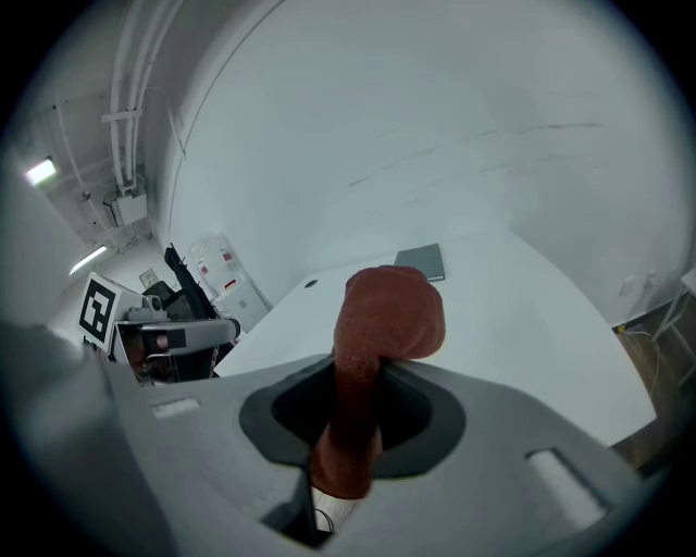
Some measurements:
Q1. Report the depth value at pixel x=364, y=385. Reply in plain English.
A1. Close to 3.2 in.

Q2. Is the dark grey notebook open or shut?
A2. It's shut.

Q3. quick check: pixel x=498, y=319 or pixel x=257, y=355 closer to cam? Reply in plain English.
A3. Pixel x=498, y=319, I think.

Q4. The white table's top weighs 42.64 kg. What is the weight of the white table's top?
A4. 42.64 kg

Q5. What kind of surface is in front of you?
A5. It is a smooth white tabletop set against a pale wall.

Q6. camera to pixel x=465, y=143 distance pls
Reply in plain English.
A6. Estimated at 14.4 in.

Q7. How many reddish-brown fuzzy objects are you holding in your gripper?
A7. Just one.

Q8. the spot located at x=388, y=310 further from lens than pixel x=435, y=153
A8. No

